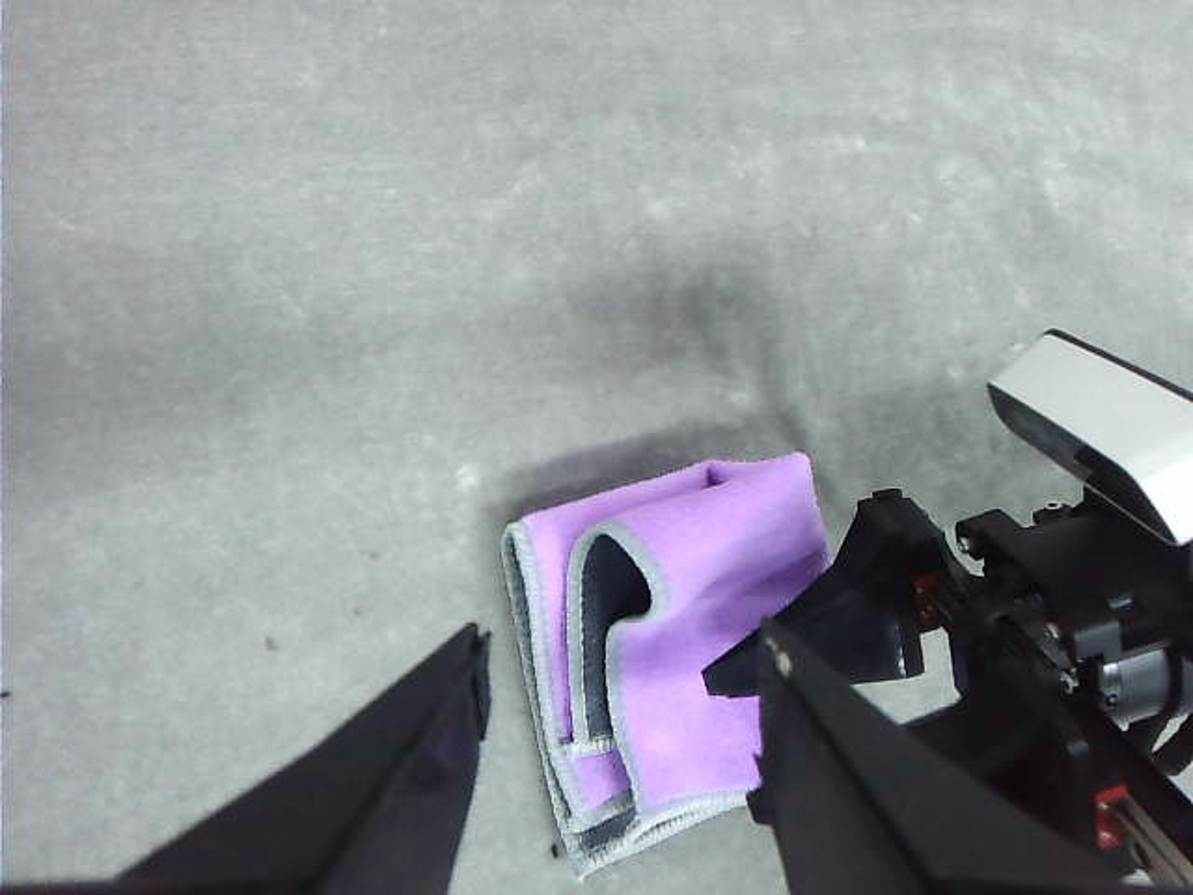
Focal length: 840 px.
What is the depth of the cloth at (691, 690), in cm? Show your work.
True size: about 13.0 cm
Edge pixels: (648, 481), (717, 811)
Apparent size = sqrt((717 - 648)^2 + (811 - 481)^2) = 337 px
Depth = focal length * true size / apparent size = 840 * 13.0 / 337 = 32.4 cm
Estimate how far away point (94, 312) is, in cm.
27.4
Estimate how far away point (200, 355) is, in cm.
28.5
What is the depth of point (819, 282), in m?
0.40
